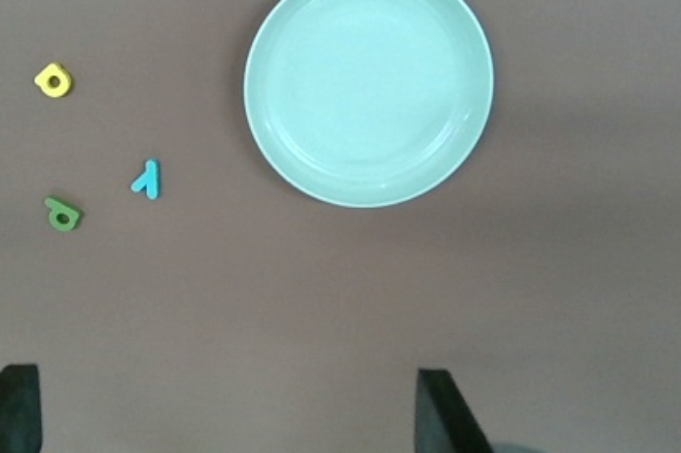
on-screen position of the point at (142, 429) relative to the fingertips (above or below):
below
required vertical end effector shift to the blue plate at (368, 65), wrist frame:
88 millimetres up
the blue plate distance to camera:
525 millimetres
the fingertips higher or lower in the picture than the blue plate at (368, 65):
lower
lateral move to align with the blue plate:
90 millimetres to the right
